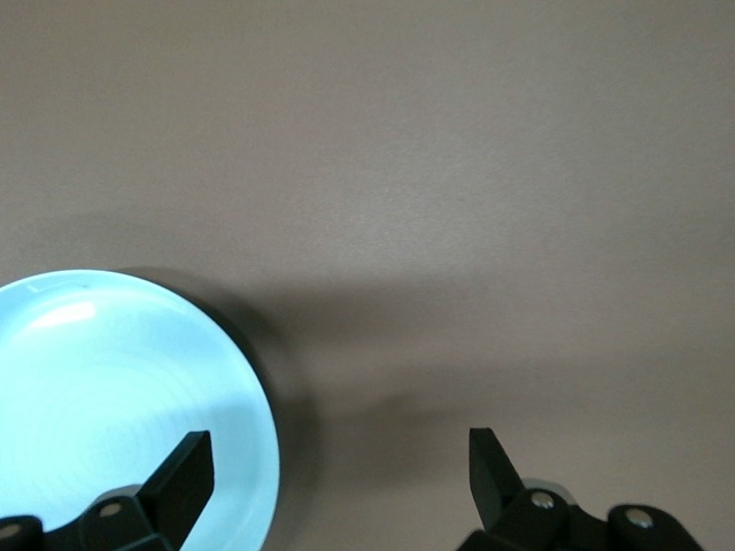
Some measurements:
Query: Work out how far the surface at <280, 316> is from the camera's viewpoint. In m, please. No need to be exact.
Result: 0.22 metres
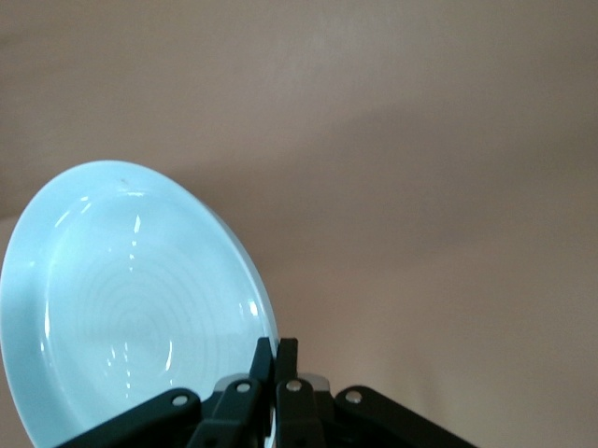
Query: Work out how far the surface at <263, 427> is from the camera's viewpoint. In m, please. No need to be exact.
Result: 0.12 metres
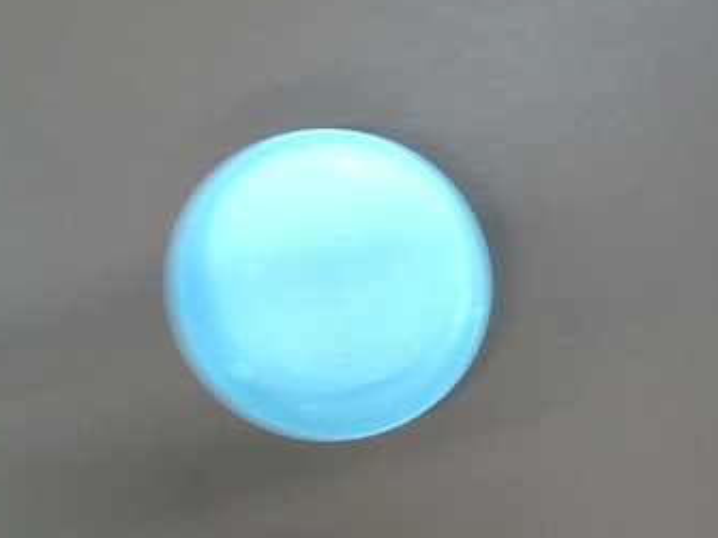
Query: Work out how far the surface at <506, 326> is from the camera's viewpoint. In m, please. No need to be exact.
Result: 0.50 metres
